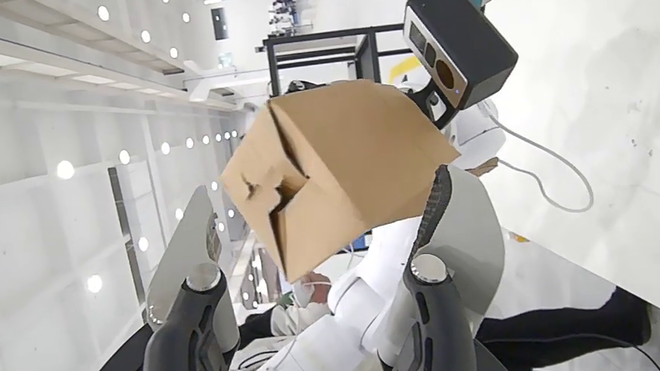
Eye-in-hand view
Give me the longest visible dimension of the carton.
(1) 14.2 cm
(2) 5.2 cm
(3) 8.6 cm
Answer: 1
